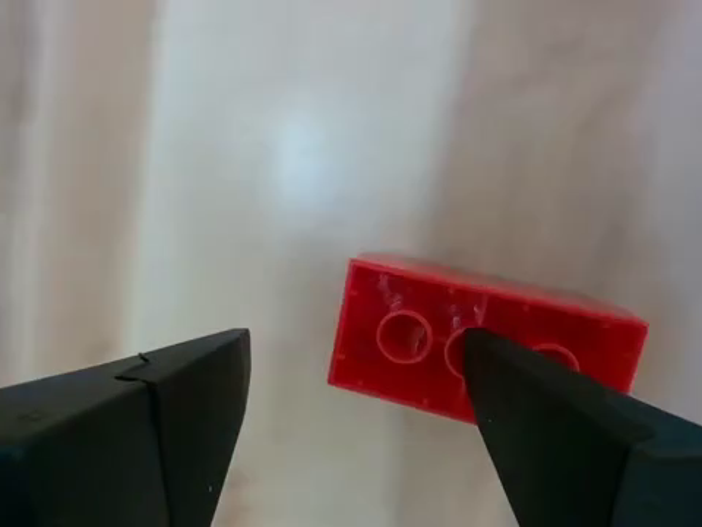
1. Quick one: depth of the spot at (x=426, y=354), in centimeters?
about 11.8 centimeters
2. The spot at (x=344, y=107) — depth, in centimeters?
about 13.0 centimeters
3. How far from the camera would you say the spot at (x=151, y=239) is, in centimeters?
about 14.6 centimeters
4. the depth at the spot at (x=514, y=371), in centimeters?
about 8.5 centimeters
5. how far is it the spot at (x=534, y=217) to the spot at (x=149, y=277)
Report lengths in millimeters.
about 115 millimeters
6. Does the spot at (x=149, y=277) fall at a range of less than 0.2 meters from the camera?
yes
